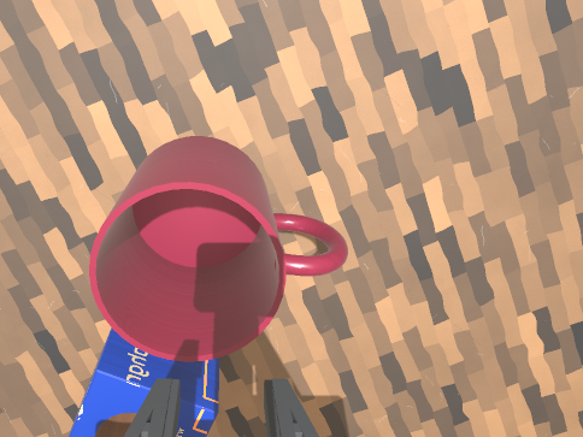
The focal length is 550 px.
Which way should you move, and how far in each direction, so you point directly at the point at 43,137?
left 0.107 m, up 0.038 m
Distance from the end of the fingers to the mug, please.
0.201 m
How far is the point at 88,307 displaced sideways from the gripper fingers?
left 0.089 m
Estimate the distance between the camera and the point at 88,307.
0.362 m
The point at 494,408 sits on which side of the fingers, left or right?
right
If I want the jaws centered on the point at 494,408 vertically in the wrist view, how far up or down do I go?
down 0.155 m
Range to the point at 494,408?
0.385 m
